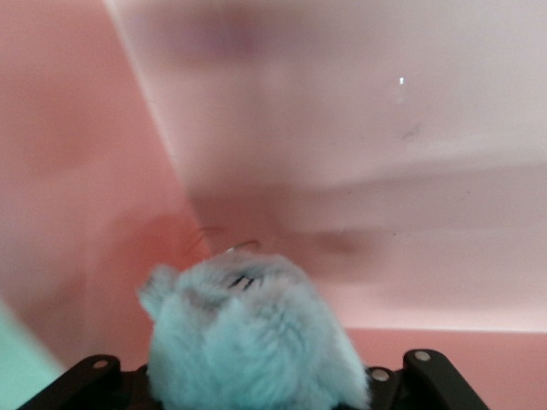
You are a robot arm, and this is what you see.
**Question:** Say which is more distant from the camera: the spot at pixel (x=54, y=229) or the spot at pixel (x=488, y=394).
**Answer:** spot at pixel (x=488, y=394)

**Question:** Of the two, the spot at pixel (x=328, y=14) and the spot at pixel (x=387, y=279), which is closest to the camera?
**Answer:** spot at pixel (x=328, y=14)

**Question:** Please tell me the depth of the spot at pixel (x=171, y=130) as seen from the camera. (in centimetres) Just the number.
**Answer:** 17

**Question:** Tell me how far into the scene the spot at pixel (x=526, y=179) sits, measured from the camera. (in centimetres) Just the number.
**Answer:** 15

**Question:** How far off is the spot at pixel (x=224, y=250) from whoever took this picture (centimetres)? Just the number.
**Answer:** 21

